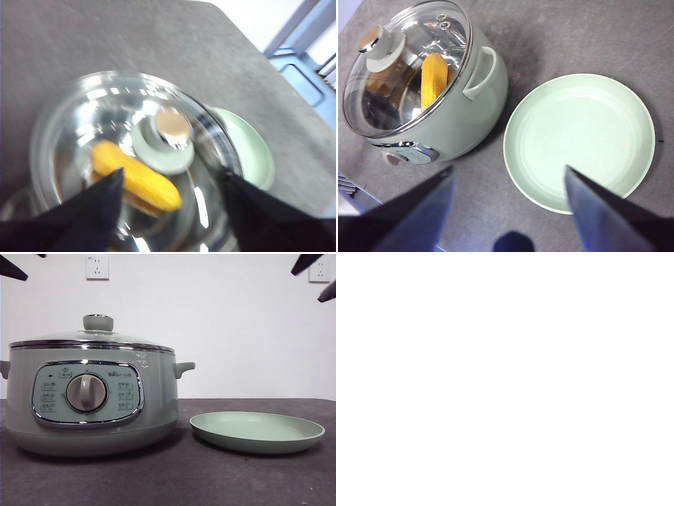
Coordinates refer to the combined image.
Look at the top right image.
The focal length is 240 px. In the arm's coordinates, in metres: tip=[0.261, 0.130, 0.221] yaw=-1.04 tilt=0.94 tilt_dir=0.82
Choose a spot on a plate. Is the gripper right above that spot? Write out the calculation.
Plate: pixel (579, 138)
Spot straight below the gripper: (568, 222)
Offset right in the picture: about 0.030 m
Offset up in the picture: about 0.109 m
Picture right, in the arm's axes = (cos(yaw), sin(yaw)) = (cos(-1.04), sin(-1.04)) = (0.506, -0.862)
Picture up, in the arm's axes = (-sin(yaw), cos(yaw)) = (0.862, 0.506)
Move = offset right * picture right + offset up * picture up = 0.030 * (0.506, -0.862) + 0.109 * (0.862, 0.506) = (0.109, 0.029) m
New position = tip + move = (0.261, 0.130) + (0.109, 0.029) = (0.370, 0.159) m
Distance to move = sqrt(0.109^2 + 0.029^2) = 0.113 m
Lined up (within 0.02 m)? 0.113 >= 0.02, so no
